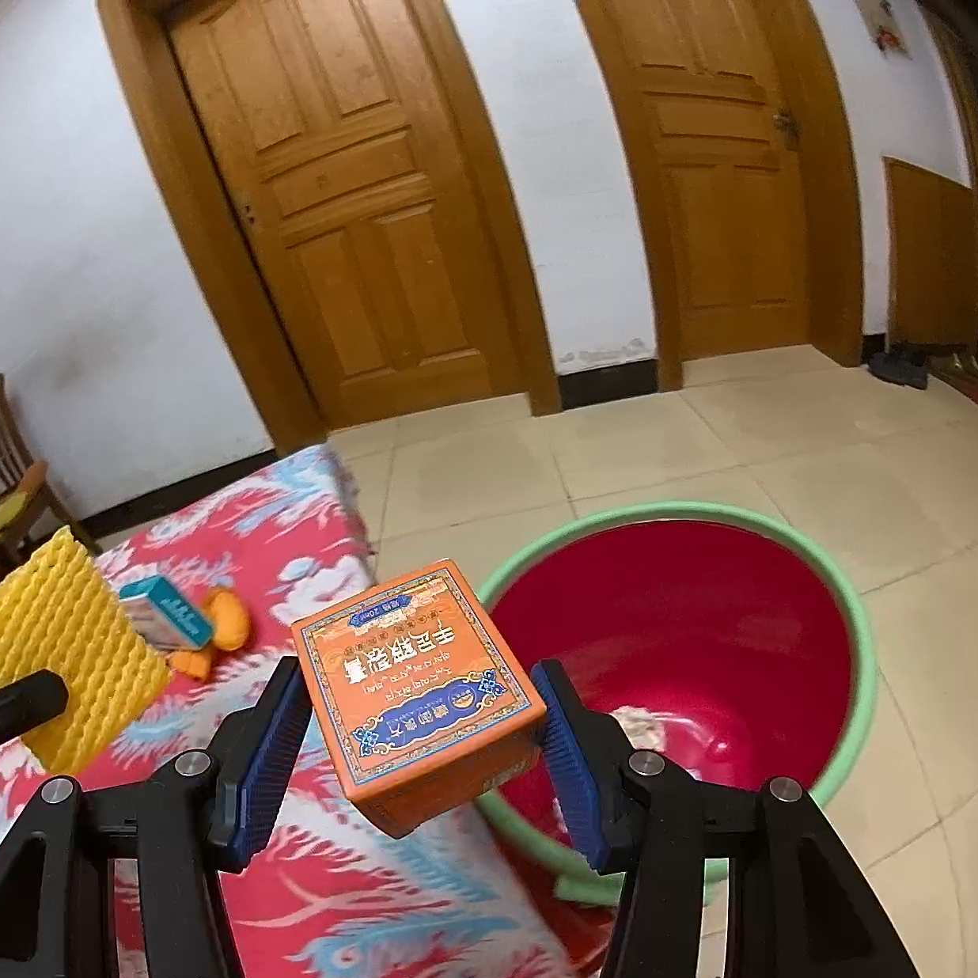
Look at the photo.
[request] For this image, determine the depth of the orange carton. Use centimeters. Return JSON.
[reply] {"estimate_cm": 9.5}
[request] Check whether the width of the orange carton is under 2 cm. Return JSON.
[reply] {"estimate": false}
